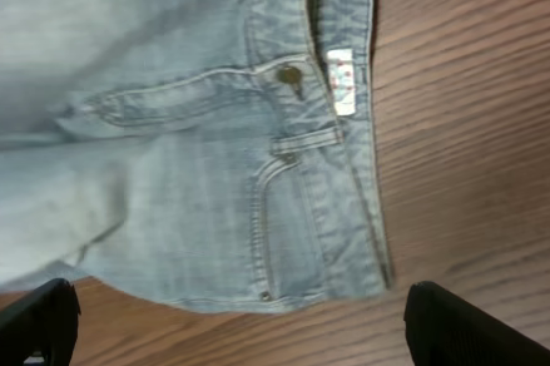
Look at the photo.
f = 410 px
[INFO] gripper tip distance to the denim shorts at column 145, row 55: 30.1 cm
